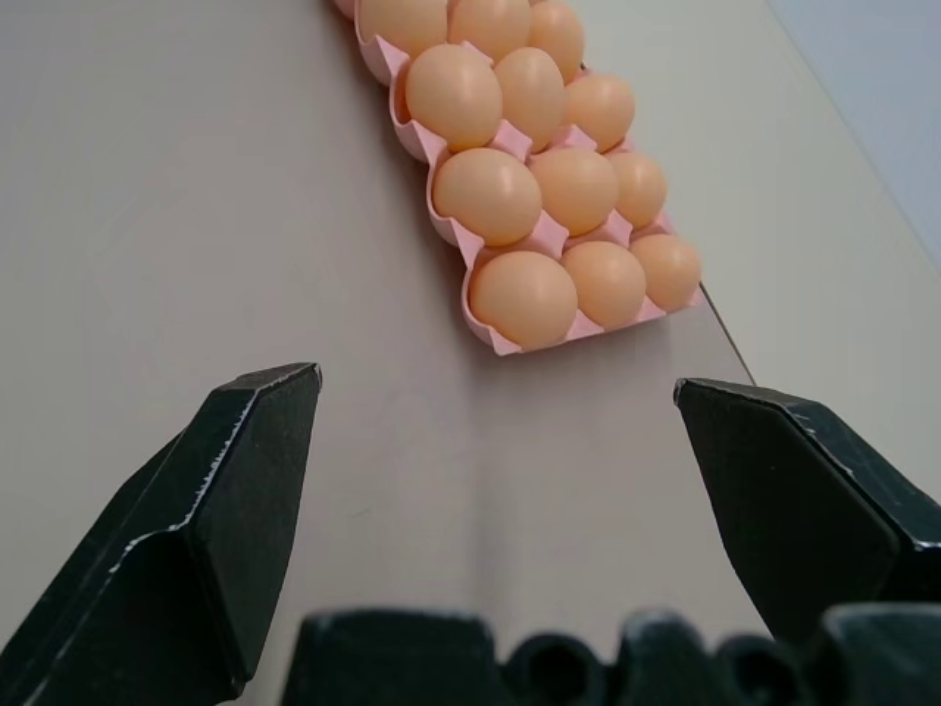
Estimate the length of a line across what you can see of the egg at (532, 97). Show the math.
Real size ≈ 4.6 cm
Endpoints: (523, 47), (543, 148)
Size in the image = sqrt((543 - 523)^2 + (148 - 47)^2) = 103 px
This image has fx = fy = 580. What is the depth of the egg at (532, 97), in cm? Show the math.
Distance = focal length * real size / size in the image = 580 * 4.6 / 103 = 25.9 cm
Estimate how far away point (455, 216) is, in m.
0.226
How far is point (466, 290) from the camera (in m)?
0.228
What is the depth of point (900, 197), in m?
0.525
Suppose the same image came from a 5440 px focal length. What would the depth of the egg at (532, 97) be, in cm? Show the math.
Distance = focal length * real size / size in the image = 5440 * 4.6 / 103 = 243.0 cm
